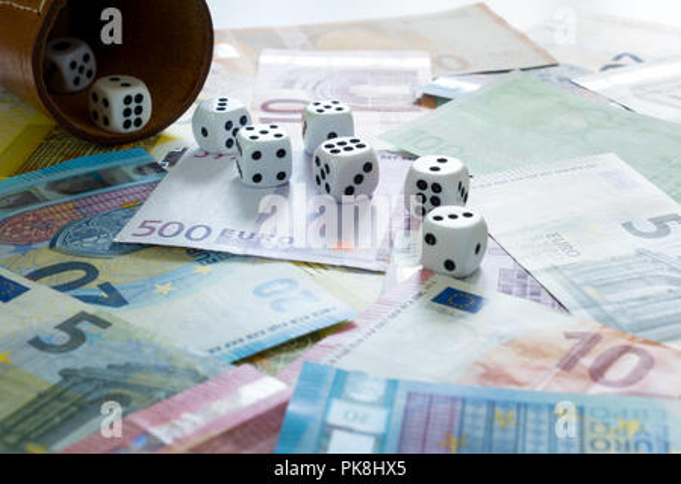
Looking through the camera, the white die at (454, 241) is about 13.6 inches away.
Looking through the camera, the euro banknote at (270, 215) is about 15.1 inches away.
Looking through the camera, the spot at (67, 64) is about 17.5 inches away.
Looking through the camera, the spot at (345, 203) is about 15.4 inches away.
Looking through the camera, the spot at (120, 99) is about 16.5 inches away.
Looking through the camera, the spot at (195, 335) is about 13.1 inches away.
